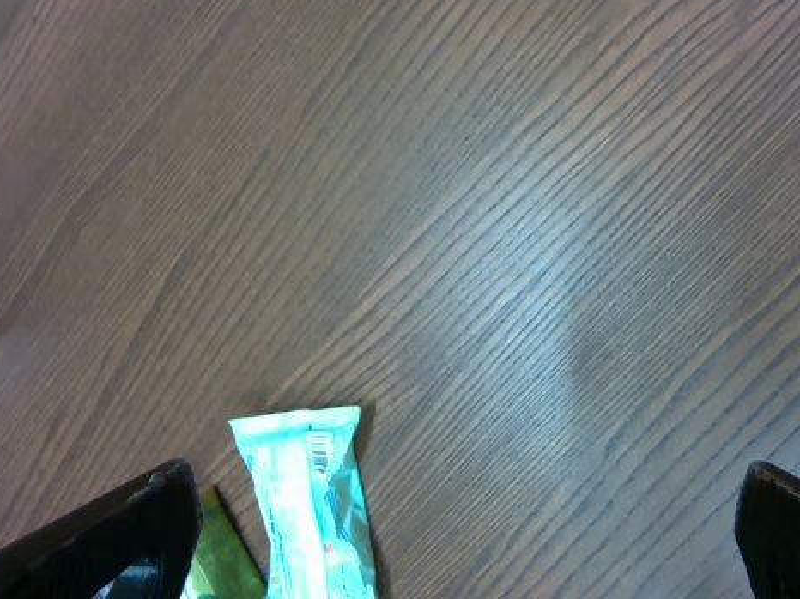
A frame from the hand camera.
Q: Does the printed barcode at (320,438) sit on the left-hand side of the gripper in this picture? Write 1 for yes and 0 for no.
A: 1
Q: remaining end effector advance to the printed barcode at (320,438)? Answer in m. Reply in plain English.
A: The forward distance from the fingertips along the gripper's pointing direction to the printed barcode at (320,438) is 0.191 m.
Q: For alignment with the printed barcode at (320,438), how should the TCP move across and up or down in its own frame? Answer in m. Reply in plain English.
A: Aligning the claw with the printed barcode at (320,438) in the gripper's own frame takes 0.087 m to the left and 0.148 m down.
